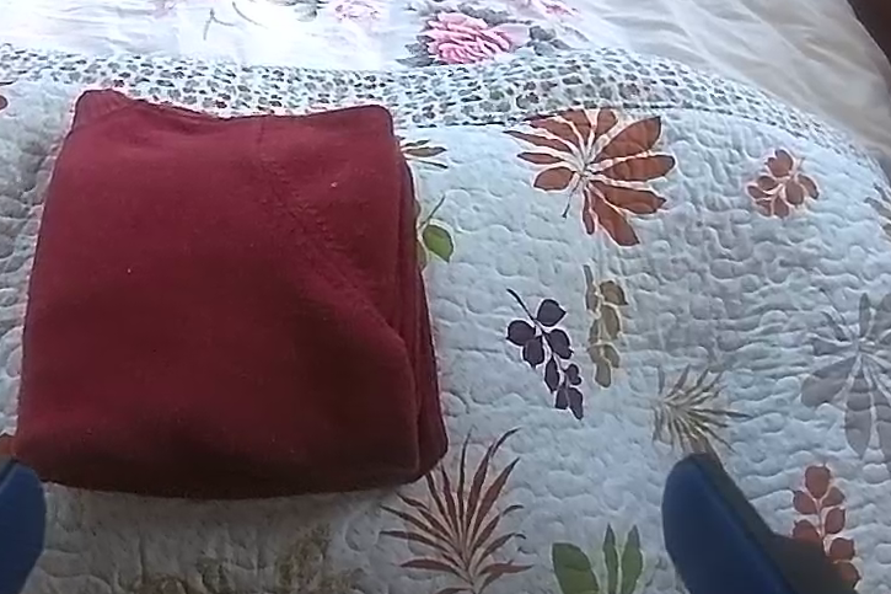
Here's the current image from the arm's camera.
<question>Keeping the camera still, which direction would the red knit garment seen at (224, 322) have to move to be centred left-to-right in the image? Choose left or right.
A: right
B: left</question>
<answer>A</answer>
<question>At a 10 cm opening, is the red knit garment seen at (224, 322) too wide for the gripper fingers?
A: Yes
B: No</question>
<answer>A</answer>
